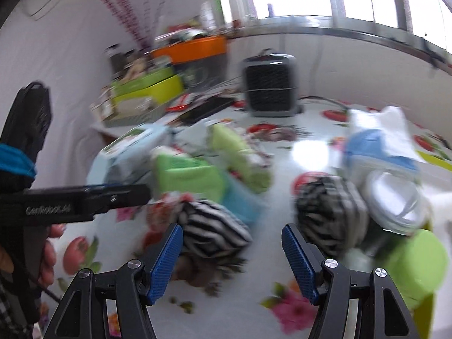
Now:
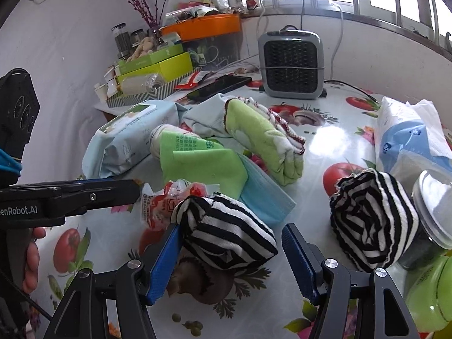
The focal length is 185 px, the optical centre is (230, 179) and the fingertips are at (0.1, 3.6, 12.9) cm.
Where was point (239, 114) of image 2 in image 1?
[221, 136]
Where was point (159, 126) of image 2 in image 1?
[155, 148]
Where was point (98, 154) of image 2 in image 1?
[104, 172]
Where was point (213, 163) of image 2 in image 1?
[200, 178]
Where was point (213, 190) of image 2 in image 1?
[200, 196]
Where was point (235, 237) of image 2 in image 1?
[217, 230]
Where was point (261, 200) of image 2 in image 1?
[239, 204]
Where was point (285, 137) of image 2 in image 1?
[255, 154]
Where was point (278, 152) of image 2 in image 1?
[249, 167]
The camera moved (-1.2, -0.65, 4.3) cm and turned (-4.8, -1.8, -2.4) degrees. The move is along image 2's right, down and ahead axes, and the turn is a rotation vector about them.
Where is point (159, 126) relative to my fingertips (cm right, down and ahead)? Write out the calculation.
Same point in image 1: (155, 148)
Lens distortion: small
Corrected for the turn = (155, 148) rotated by (4.8, 1.8, 2.4) degrees = (162, 129)
Shift in x = 162 - 159 = 3 px, too small to triangulate
Depth ≈ 21.8 cm
Right of the camera ≈ -9.1 cm
Down from the camera ≈ -6.9 cm
From the fingertips = (right, down, depth) - fingertips = (-9.1, -6.9, 21.8) - (0.1, 3.6, 12.9) = (-9.2, -10.5, 8.9) cm
Between the fingers? no
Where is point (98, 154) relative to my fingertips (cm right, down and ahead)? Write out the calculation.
Same point in image 1: (104, 172)
Lens distortion: large, but it has little effect on this depth
Corrected for the turn = (104, 172) rotated by (4.8, 1.8, 2.4) degrees = (112, 152)
Shift in x = 112 - 98 = 14 px
Pixels from centre = 112 - 230 = -118 px
Depth = (focal length * move right - pixels from centre * move ahead) / shift = (185 * (-1.2) - (-118) * 4.3) / 14 = (-222 - (-507.4)) / 14 = 285.4 / 14 = 20.4 cm
Right of the camera ≈ -18.0 cm
Down from the camera ≈ -3.5 cm
From the fingertips = (right, down, depth) - fingertips = (-18.0, -3.5, 20.4) - (0.1, 3.6, 12.9) = (-18.1, -7.1, 7.5) cm
Between the fingers? no
